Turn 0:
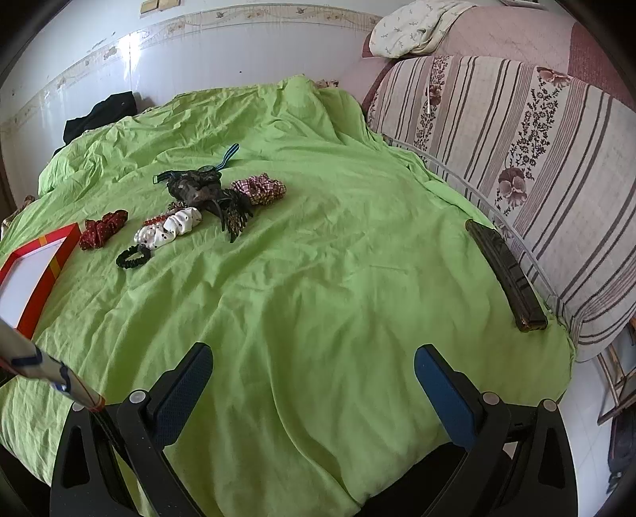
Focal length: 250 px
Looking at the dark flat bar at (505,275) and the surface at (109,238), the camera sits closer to the dark flat bar at (505,275).
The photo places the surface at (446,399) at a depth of 7.3 centimetres.
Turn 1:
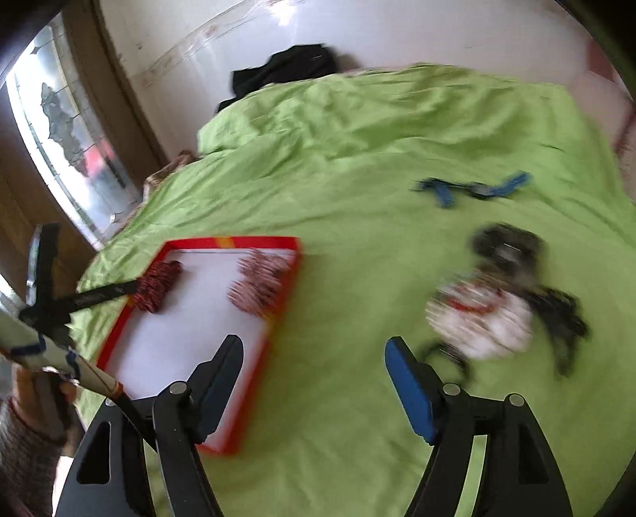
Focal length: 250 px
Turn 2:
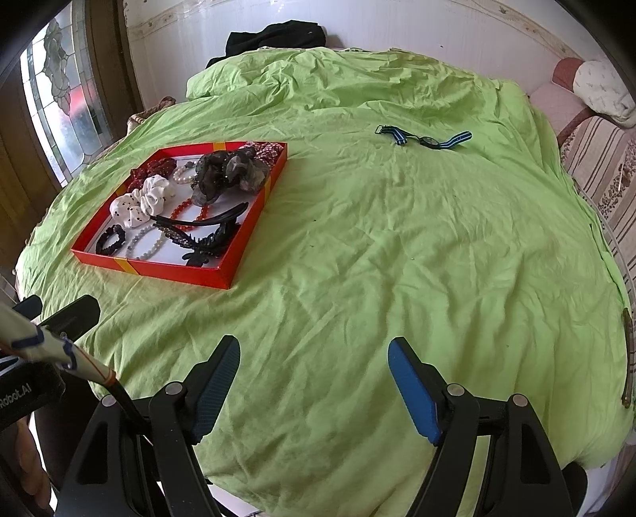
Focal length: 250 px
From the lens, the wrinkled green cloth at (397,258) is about 23.9 centimetres away.
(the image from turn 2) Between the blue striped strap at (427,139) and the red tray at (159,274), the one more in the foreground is the red tray.
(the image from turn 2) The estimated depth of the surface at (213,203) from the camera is 27.9 centimetres.
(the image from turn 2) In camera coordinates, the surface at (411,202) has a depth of 29.7 centimetres.
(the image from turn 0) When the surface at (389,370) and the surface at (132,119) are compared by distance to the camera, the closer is the surface at (389,370).
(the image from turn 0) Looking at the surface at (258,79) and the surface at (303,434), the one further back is the surface at (258,79).
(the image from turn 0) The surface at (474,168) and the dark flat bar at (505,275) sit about 20.6 centimetres from each other.
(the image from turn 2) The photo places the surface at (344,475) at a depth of 12.4 centimetres.
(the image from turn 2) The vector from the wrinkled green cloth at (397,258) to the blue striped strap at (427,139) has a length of 37.3 centimetres.
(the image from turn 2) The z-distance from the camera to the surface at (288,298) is 20.5 centimetres.
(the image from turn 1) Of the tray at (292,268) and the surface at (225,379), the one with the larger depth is the tray at (292,268).
